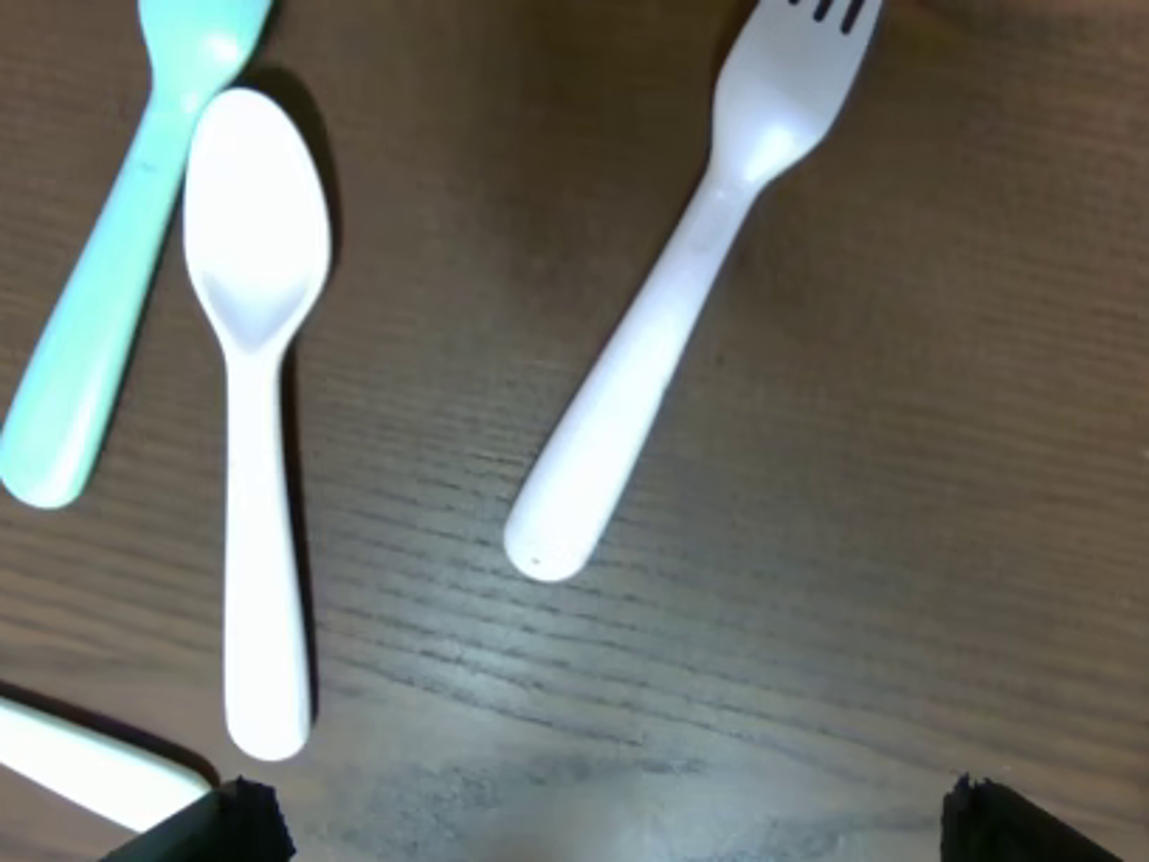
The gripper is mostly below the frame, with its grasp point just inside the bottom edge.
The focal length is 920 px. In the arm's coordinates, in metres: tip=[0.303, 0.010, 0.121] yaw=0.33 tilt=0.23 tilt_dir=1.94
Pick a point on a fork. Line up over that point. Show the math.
Fork: at (801, 46)
Spot straight below the gripper: (605, 527)
Error right in the picture ≈ 0.039 m
Error up in the picture ≈ 0.105 m
Picture right, in the arm's axes = (cos(yaw), sin(yaw)) = (cos(0.33), sin(0.33)) = (0.946, 0.324)
Picture up, in the arm's axes = (-sin(yaw), cos(yaw)) = (-0.324, 0.946)
Move = error right · picture right + error up · picture up = 0.039 · (0.946, 0.324) + 0.105 · (-0.324, 0.946) = (0.003, 0.112) m
New position = tip + move = (0.303, 0.010) + (0.003, 0.112) = (0.306, 0.122) m
Distance to move = √(0.003² + 0.112²) = 0.112 m
Lined up already (within 0.02 m)? 0.112 ≥ 0.02, so no
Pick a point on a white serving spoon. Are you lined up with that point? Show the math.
White serving spoon: at (254, 207)
Spot straight below the gripper: (605, 527)
Error right in the picture ≈ -0.078 m
Error up in the picture ≈ 0.072 m
Picture right, in the arm's axes = (cos(yaw), sin(yaw)) = (cos(0.33), sin(0.33)) = (0.946, 0.324)
Picture up, in the arm's axes = (-sin(yaw), cos(yaw)) = (-0.324, 0.946)
Move = error right · picture right + error up · picture up = -0.078 · (0.946, 0.324) + 0.072 · (-0.324, 0.946) = (-0.097, 0.043) m
New position = tip + move = (0.303, 0.010) + (-0.097, 0.043) = (0.206, 0.053) m
Distance to move = √((-0.097)² + 0.043²) = 0.106 m
Lined up (within 0.02 m)? 0.106 ≥ 0.02, so no
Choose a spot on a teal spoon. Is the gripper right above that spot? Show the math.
Teal spoon: at (68, 404)
Spot straight below the gripper: (605, 527)
Error right in the picture ≈ -0.127 m
Error up in the picture ≈ 0.029 m
Picture right, in the arm's axes = (cos(yaw), sin(yaw)) = (cos(0.33), sin(0.33)) = (0.946, 0.324)
Picture up, in the arm's axes = (-sin(yaw), cos(yaw)) = (-0.324, 0.946)
Move = error right · picture right + error up · picture up = -0.127 · (0.946, 0.324) + 0.029 · (-0.324, 0.946) = (-0.130, -0.014) m
New position = tip + move = (0.303, 0.010) + (-0.130, -0.014) = (0.173, -0.004) m
Distance to move = √((-0.130)² + (-0.014)²) = 0.131 m
Lined up (within 0.02 m)? 0.131 ≥ 0.02, so no
